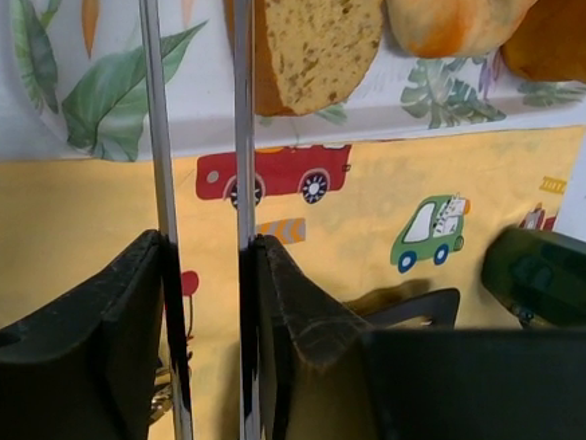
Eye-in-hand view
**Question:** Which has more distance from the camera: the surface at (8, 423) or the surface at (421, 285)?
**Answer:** surface at (421, 285)

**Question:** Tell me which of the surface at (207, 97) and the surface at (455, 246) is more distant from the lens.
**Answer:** surface at (455, 246)

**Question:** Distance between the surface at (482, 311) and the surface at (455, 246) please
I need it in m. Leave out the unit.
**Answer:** 0.109

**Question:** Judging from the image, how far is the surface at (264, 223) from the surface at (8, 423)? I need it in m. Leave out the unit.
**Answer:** 0.232

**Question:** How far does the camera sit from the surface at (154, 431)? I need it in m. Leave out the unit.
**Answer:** 0.289

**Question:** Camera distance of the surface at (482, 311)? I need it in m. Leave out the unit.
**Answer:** 0.507

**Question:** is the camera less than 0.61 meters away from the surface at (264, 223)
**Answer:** Yep

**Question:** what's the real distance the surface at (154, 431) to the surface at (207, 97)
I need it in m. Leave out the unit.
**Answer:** 0.185

